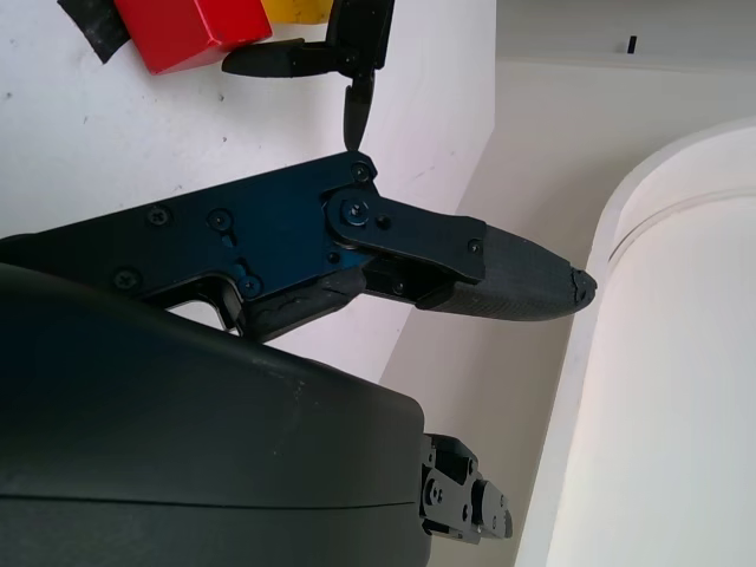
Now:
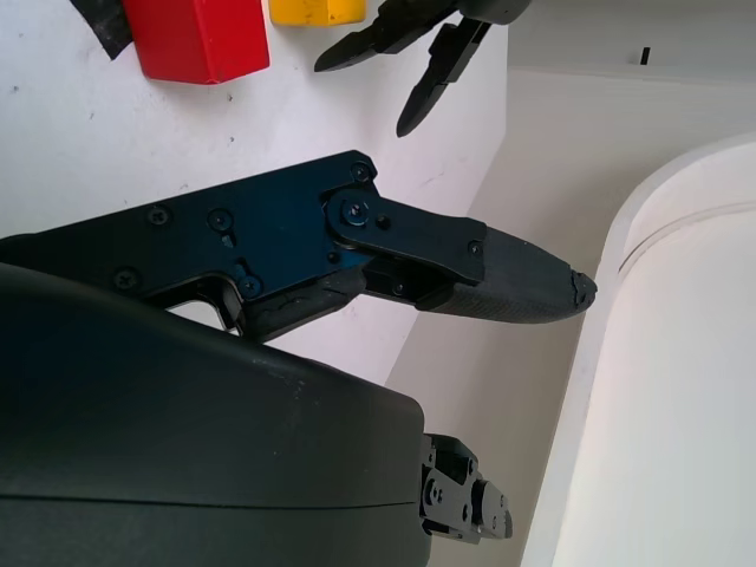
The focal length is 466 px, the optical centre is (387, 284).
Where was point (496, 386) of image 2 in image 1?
[491, 377]
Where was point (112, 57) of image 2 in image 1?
[104, 60]
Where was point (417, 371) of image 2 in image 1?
[413, 363]
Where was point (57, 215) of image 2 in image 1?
[54, 219]
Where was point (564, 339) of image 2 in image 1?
[557, 329]
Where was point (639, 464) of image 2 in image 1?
[632, 449]
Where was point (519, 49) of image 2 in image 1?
[507, 40]
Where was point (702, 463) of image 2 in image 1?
[693, 446]
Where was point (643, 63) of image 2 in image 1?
[630, 51]
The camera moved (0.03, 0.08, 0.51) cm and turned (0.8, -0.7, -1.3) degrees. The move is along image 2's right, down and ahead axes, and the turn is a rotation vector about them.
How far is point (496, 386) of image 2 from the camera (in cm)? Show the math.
In image 1: (491, 377)
Lens distortion: small
Without the rotation = (491, 377) rotated by (-0.8, 0.7, 1.3) degrees = (495, 386)
Disparity in x = 495 - 496 = -1 px, too small to triangulate
Estimated depth: about 68.6 cm
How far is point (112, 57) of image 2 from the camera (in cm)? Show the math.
In image 1: (104, 60)
Lens distortion: small
Without the rotation = (104, 60) rotated by (-0.8, 0.7, 1.3) degrees = (119, 63)
Disparity in x = 119 - 112 = 7 px, too small to triangulate
Estimated depth: about 22.0 cm
